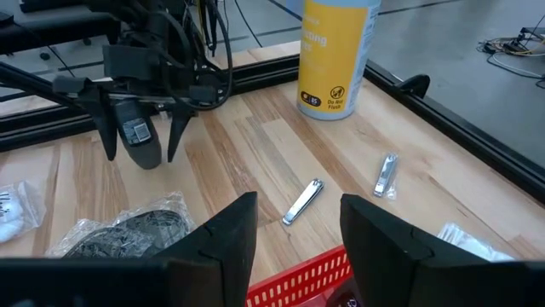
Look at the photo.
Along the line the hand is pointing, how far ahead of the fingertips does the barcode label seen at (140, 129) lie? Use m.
0.223 m
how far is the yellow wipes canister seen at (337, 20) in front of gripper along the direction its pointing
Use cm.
31.4 cm
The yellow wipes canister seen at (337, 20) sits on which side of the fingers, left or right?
right
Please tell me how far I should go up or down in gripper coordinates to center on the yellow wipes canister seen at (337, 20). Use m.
0.095 m up
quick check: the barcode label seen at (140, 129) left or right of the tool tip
left
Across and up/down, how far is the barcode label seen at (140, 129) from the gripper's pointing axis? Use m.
0.168 m left, 0.031 m down
